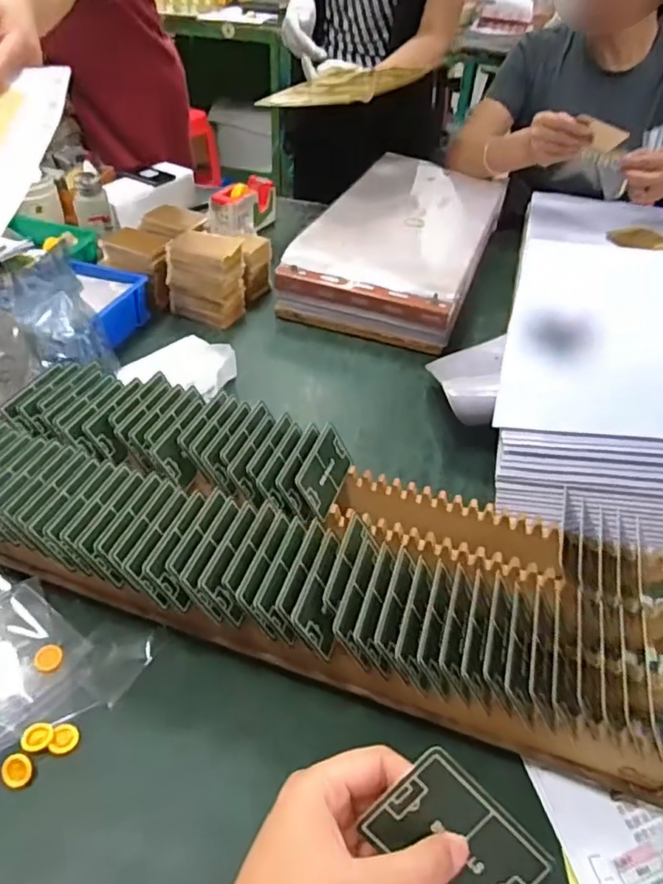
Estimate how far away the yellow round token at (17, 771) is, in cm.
40.0
